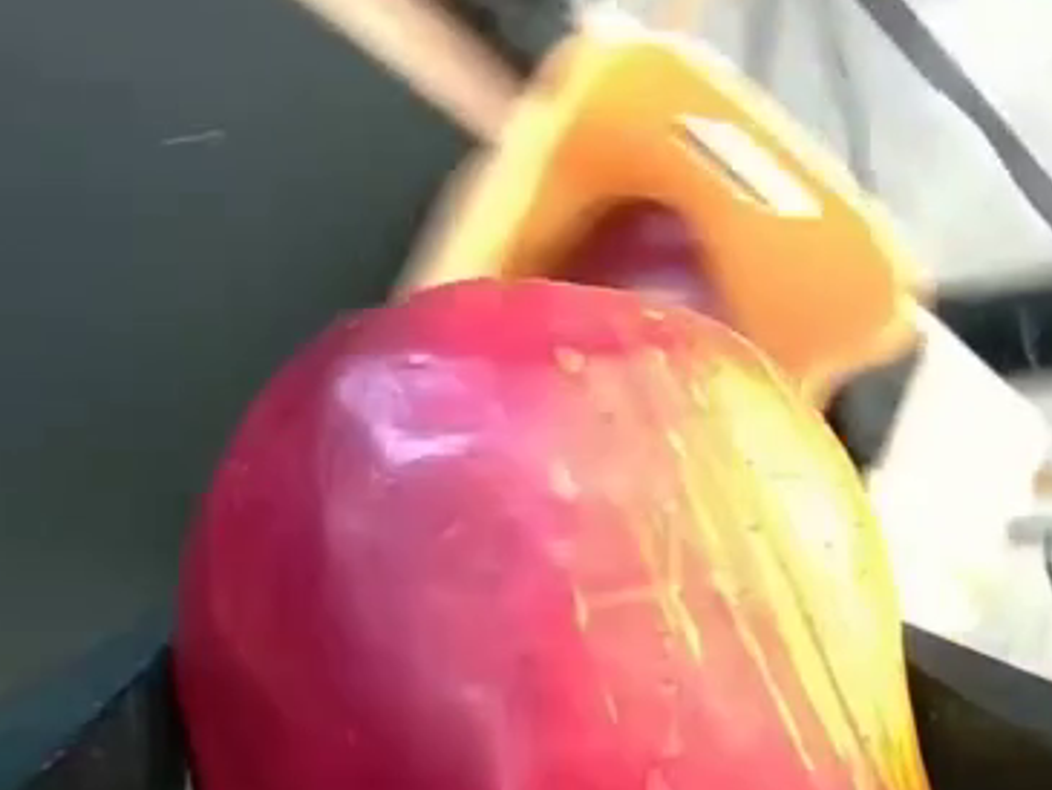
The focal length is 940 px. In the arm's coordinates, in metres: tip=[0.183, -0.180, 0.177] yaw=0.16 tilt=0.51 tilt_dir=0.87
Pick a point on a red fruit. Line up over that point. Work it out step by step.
Red fruit: at (543, 667)
Where the gripper would land: (543, 656)
Gap right in the image ≈ -0.018 m
Gap up in the image ≈ 0.007 m
Image right, in the arm's axes = (cos(yaw), sin(yaw)) = (cos(0.16), sin(0.16)) = (0.987, 0.159)
Image up, in the arm's axes = (-sin(yaw), cos(yaw)) = (-0.159, 0.987)
Move = gap right * image right + gap up * image up = -0.018 * (0.987, 0.159) + 0.007 * (-0.159, 0.987) = (-0.019, 0.004) m
New position = tip + move = (0.183, -0.180) + (-0.019, 0.004) = (0.164, -0.176) m
Distance to move = sqrt((-0.019)^2 + 0.004^2) = 0.019 m
Already lined up (within 0.02 m)? 0.019 < 0.02, so yes
